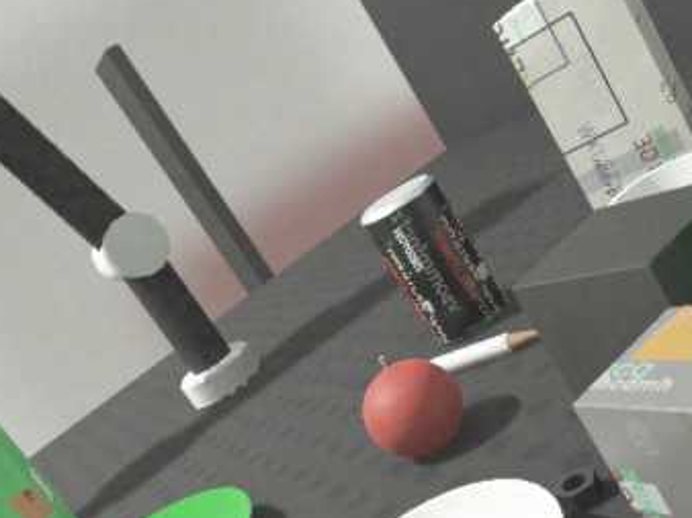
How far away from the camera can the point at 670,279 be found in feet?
1.160

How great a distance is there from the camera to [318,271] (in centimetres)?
132.3

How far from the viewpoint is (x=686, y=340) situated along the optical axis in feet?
1.006

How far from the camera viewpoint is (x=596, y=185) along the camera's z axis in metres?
0.580

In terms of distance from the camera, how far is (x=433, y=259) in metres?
0.661

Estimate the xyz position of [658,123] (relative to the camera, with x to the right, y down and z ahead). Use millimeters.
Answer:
(193, -83, 552)

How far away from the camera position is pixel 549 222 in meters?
0.841

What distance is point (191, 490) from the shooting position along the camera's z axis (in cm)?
73.8

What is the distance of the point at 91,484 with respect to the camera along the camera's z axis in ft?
3.154

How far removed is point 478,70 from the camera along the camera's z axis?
1.498 metres
